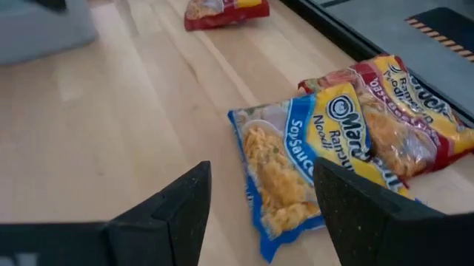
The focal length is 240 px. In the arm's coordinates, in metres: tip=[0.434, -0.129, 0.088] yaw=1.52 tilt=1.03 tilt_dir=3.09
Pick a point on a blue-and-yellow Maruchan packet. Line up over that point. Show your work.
Blue-and-yellow Maruchan packet: pixel (296, 162)
Where the gripper would land: (250, 234)
Gap right in the picture ≈ 0.034 m
Gap up in the picture ≈ 0.041 m
Picture right, in the arm's axes = (cos(yaw), sin(yaw)) = (cos(1.52), sin(1.52)) = (0.051, 0.999)
Picture up, in the arm's axes = (-sin(yaw), cos(yaw)) = (-0.999, 0.051)
Move = gap right × picture right + gap up × picture up = 0.034 × (0.051, 0.999) + 0.041 × (-0.999, 0.051) = (-0.039, 0.036) m
New position = tip + move = (0.434, -0.129) + (-0.039, 0.036) = (0.395, -0.093) m
Length of the move = √((-0.039)² + 0.036²) = 0.053 m
Lined up before the move (within 0.02 m)? 0.053 ≥ 0.02, so no
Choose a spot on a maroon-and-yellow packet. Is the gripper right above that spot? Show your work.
Maroon-and-yellow packet: pixel (404, 107)
Where the gripper would land: (250, 234)
Gap right in the picture ≈ 0.140 m
Gap up in the picture ≈ 0.099 m
Picture right, in the arm's axes = (cos(yaw), sin(yaw)) = (cos(1.52), sin(1.52)) = (0.051, 0.999)
Picture up, in the arm's axes = (-sin(yaw), cos(yaw)) = (-0.999, 0.051)
Move = gap right × picture right + gap up × picture up = 0.140 × (0.051, 0.999) + 0.099 × (-0.999, 0.051) = (-0.092, 0.145) m
New position = tip + move = (0.434, -0.129) + (-0.092, 0.145) = (0.342, 0.016) m
Length of the move = √((-0.092)² + 0.145²) = 0.172 m
Lined up (within 0.02 m)? 0.172 ≥ 0.02, so no
